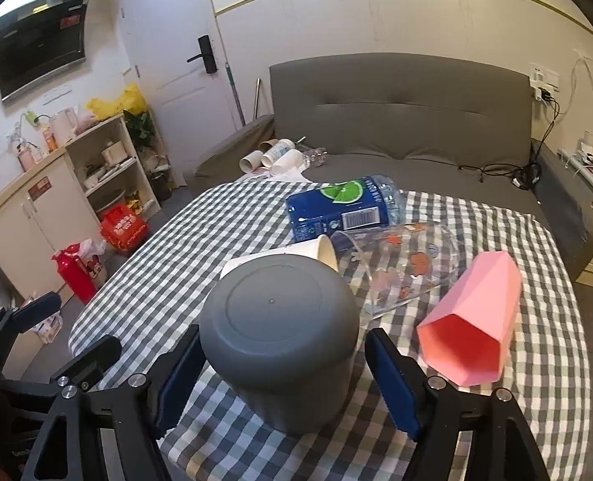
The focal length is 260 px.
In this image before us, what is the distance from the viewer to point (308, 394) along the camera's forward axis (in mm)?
88

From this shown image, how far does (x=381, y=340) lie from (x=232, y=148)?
1.045m

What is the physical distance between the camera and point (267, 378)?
0.078m

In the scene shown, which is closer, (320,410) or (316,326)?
(316,326)

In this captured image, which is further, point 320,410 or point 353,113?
point 353,113

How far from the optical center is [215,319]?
92 mm

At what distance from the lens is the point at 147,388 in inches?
2.45

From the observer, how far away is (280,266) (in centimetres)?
11.0

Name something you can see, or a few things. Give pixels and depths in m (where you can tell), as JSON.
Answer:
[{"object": "blue bottle", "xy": [341, 211], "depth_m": 0.224}, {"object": "grey cup", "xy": [283, 344], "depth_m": 0.082}, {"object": "checked tablecloth", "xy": [213, 228], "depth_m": 0.351}, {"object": "clear glass", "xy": [405, 265]}, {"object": "pink cup", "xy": [471, 322], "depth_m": 0.113}]

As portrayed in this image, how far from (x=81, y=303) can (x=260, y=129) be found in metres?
1.435

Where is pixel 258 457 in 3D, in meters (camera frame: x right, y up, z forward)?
(-0.024, -0.139, 0.121)

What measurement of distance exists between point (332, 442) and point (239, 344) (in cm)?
10.9

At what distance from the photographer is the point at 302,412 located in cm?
10.0

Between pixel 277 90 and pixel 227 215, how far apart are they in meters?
0.975

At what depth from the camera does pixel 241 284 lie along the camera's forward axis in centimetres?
10.4

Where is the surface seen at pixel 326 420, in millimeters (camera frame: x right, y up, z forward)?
(20, -109, 128)

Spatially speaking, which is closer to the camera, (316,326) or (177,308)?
(316,326)

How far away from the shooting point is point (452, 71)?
689 millimetres
